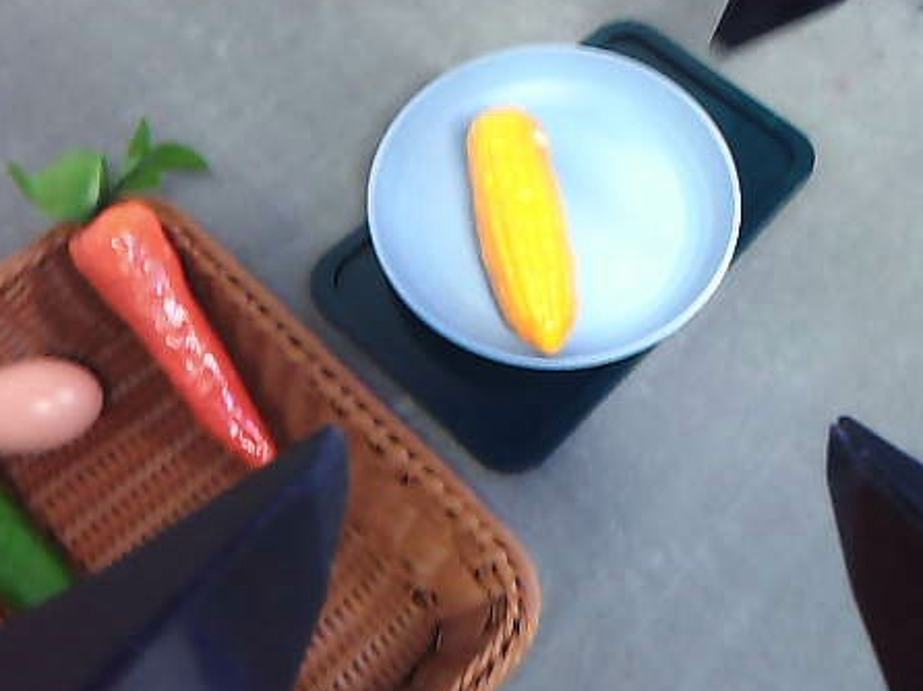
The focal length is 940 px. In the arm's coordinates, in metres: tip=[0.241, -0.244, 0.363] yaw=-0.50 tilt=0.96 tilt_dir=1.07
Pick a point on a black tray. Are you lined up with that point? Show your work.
Black tray: pixel (516, 418)
Where the gripper would land, going straight down: below the picture
Offset right in the picture ~ -0.041 m
Offset up in the picture ~ 0.143 m
Picture right, in the arm's axes = (cos(yaw), sin(yaw)) = (cos(-0.50), sin(-0.50)) = (0.878, -0.479)
Picture up, in the arm's axes = (-sin(yaw), cos(yaw)) = (0.479, 0.878)
Move = offset right * picture right + offset up * picture up = -0.041 * (0.878, -0.479) + 0.143 * (0.479, 0.878) = (0.032, 0.145) m
New position = tip + move = (0.241, -0.244) + (0.032, 0.145) = (0.273, -0.099) m
Distance to move = sqrt(0.032**2 + 0.145**2) = 0.148 m
Lined up (within 0.02 m)? 0.148 >= 0.02, so no
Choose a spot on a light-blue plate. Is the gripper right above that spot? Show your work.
Light-blue plate: pixel (659, 168)
Where the gripper would land, going straight down: below the picture
Offset right in the picture ~ 0.038 m
Offset up in the picture ~ 0.295 m
Picture right, in the arm's axes = (cos(yaw), sin(yaw)) = (cos(-0.50), sin(-0.50)) = (0.878, -0.479)
Picture up, in the arm's axes = (-sin(yaw), cos(yaw)) = (0.479, 0.878)
Move = offset right * picture right + offset up * picture up = 0.038 * (0.878, -0.479) + 0.295 * (0.479, 0.878) = (0.175, 0.241) m
New position = tip + move = (0.241, -0.244) + (0.175, 0.241) = (0.416, -0.003) m
Distance to move = sqrt(0.175**2 + 0.241**2) = 0.298 m
Lined up (within 0.02 m)? 0.298 >= 0.02, so no
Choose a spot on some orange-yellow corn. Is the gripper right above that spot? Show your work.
Orange-yellow corn: pixel (524, 228)
Where the gripper would land, going straight down: below the picture
Offset right in the picture ~ -0.037 m
Offset up in the picture ~ 0.232 m
Picture right, in the arm's axes = (cos(yaw), sin(yaw)) = (cos(-0.50), sin(-0.50)) = (0.878, -0.479)
Picture up, in the arm's axes = (-sin(yaw), cos(yaw)) = (0.479, 0.878)
Move = offset right * picture right + offset up * picture up = -0.037 * (0.878, -0.479) + 0.232 * (0.479, 0.878) = (0.079, 0.221) m
New position = tip + move = (0.241, -0.244) + (0.079, 0.221) = (0.320, -0.023) m
Distance to move = sqrt(0.079**2 + 0.221**2) = 0.235 m
Lined up (within 0.02 m)? 0.235 >= 0.02, so no
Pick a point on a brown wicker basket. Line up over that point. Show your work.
Brown wicker basket: pixel (164, 501)
Where the gripper would land, going straight down: below the picture
Offset right in the picture ~ -0.202 m
Offset up in the picture ~ 0.099 m
Picture right, in the arm's axes = (cos(yaw), sin(yaw)) = (cos(-0.50), sin(-0.50)) = (0.878, -0.479)
Picture up, in the arm's axes = (-sin(yaw), cos(yaw)) = (0.479, 0.878)
Move = offset right * picture right + offset up * picture up = -0.202 * (0.878, -0.479) + 0.099 * (0.479, 0.878) = (-0.130, 0.184) m
New position = tip + move = (0.241, -0.244) + (-0.130, 0.184) = (0.111, -0.060) m
Distance to move = sqrt((-0.130)**2 + 0.184**2) = 0.225 m
Lined up before the move (within 0.02 m)? 0.225 >= 0.02, so no
